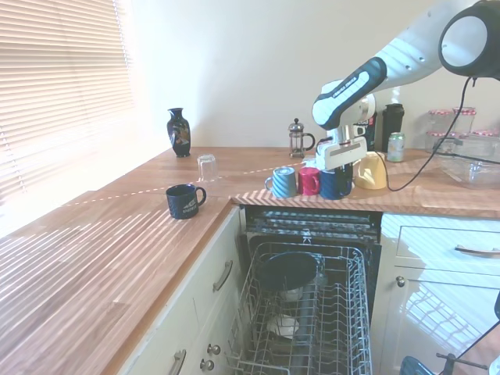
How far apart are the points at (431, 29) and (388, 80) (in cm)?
12.2
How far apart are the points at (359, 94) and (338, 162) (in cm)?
28.7
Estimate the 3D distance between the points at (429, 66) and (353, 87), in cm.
15.5
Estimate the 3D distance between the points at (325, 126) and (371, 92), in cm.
15.7
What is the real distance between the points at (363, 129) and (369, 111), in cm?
14.5
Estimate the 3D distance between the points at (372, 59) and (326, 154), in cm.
31.9
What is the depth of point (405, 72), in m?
0.644
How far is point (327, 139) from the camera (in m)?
0.948
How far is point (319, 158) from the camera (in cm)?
94.3
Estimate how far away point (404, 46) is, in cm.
62.2
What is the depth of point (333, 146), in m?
0.947
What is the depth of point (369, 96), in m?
0.837
